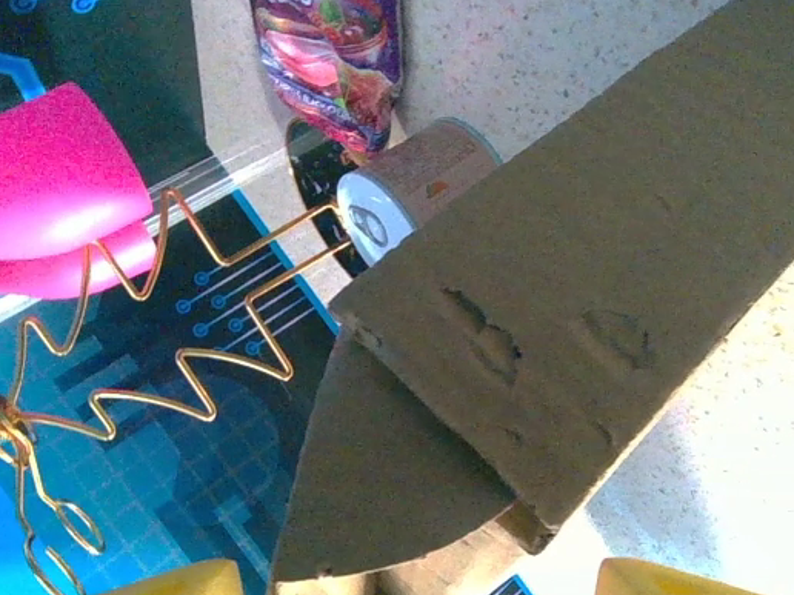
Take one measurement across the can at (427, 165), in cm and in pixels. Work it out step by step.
Real size ≈ 9.0 cm
Opposite edges: (347, 229), (474, 129)
Size in the image = √((474 − 347)² + (229 − 129)²) = 162 px
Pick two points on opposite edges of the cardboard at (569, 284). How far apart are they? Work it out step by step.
Real size ≈ 5.4 cm
Opposite edges: (474, 189), (676, 391)
Size in the image = √((676 − 474)² + (391 − 189)²) = 286 px
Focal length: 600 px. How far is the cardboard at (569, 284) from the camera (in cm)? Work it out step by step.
Depth = focal length × real size ÷ size in the image = 600 × 5.4 ÷ 286 = 11.3 cm
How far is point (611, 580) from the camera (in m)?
0.085
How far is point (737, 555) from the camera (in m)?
0.339
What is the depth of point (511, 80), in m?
0.266
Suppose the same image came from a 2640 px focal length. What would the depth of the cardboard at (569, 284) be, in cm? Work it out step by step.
Depth = focal length × real size ÷ size in the image = 2640 × 5.4 ÷ 286 = 49.8 cm
